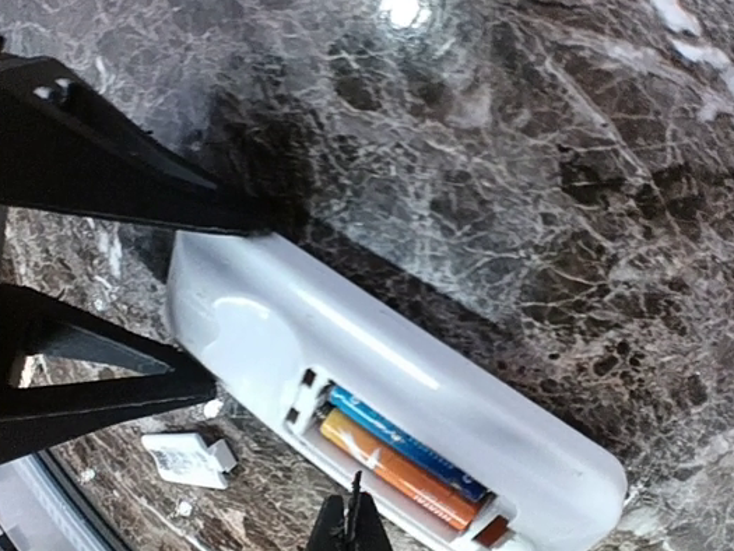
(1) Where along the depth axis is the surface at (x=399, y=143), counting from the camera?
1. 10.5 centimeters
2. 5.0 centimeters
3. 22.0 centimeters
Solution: 1
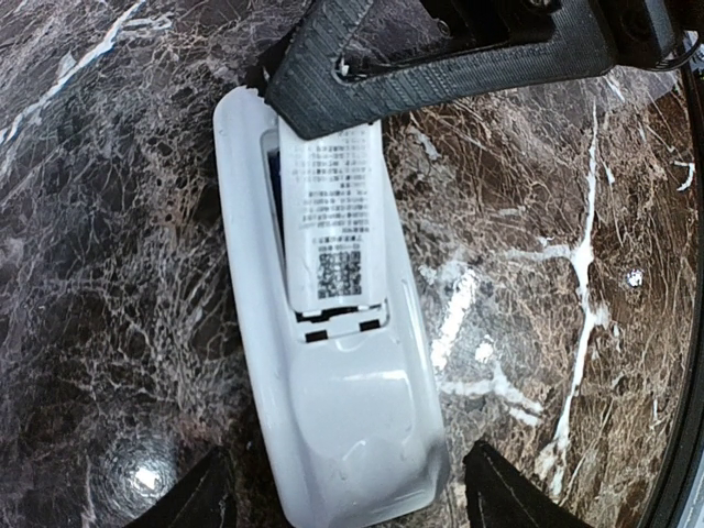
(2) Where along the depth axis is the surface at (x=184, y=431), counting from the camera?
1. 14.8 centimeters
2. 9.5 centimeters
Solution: 2
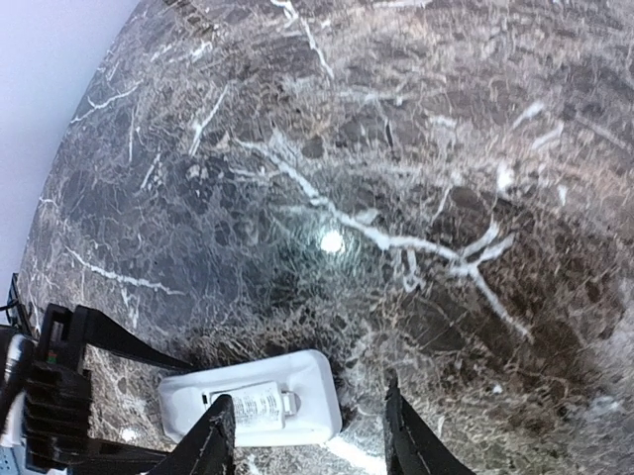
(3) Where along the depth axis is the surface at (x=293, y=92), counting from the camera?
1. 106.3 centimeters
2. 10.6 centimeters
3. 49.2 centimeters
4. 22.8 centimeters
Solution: 4
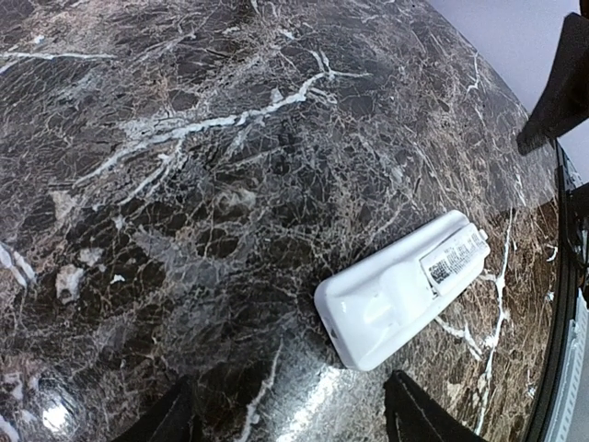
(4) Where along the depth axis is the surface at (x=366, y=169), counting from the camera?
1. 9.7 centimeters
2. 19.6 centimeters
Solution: 2
